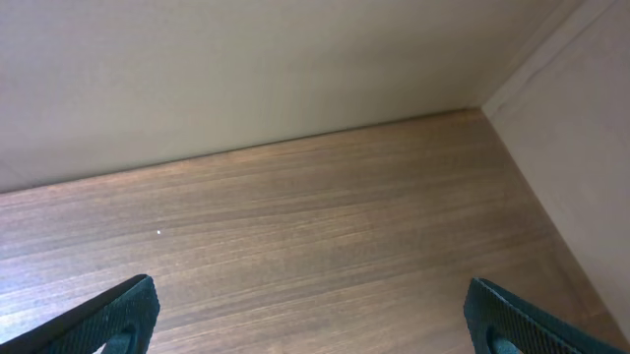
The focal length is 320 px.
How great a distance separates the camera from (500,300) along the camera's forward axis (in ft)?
0.26

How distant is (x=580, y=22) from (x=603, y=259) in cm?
35.1

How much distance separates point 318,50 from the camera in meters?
0.38

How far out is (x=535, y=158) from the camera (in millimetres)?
549

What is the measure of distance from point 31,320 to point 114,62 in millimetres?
322

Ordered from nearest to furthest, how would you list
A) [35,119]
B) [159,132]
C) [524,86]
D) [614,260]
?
1. [35,119]
2. [159,132]
3. [614,260]
4. [524,86]

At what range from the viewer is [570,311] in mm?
472

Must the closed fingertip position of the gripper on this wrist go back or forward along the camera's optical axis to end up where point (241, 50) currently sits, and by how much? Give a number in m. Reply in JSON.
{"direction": "forward", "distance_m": 0.252}

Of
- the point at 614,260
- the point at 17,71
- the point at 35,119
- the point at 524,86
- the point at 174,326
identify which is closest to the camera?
the point at 17,71

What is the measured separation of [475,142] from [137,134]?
565 millimetres

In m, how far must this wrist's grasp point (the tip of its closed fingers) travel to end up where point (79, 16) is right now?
0.31

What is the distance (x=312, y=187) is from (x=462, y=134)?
1.023 ft

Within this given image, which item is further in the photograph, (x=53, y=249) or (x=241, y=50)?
(x=53, y=249)

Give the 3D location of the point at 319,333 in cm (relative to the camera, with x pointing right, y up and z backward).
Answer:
(0.9, -20.5, -41.1)

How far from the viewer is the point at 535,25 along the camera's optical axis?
0.46 meters

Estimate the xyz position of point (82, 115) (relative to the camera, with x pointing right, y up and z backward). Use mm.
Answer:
(-262, 69, -360)

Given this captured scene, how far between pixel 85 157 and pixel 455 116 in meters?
0.62

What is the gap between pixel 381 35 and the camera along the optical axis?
0.39 meters

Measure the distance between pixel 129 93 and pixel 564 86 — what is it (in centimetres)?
60.6

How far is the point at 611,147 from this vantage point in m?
0.44

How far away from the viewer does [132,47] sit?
0.30m

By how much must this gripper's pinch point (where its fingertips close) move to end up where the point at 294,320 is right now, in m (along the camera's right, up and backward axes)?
(-0.022, -0.154, -0.321)

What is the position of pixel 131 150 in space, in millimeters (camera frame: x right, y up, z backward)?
(-252, 35, -443)

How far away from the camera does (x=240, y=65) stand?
1.197 feet

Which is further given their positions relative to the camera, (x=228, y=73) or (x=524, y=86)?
(x=524, y=86)

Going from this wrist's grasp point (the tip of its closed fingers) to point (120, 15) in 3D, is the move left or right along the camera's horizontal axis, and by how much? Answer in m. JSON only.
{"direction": "left", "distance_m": 0.165}

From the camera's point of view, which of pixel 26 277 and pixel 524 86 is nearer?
pixel 26 277
